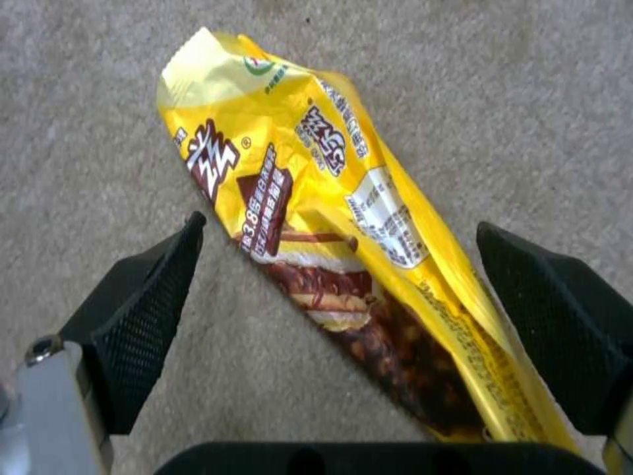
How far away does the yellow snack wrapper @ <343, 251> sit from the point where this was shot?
about 5.0 in
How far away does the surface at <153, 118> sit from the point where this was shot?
about 6.2 in
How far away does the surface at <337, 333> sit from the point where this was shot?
about 5.1 in
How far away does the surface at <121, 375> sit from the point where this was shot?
about 2.9 in
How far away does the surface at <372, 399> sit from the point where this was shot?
about 5.3 in
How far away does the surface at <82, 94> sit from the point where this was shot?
about 6.3 in
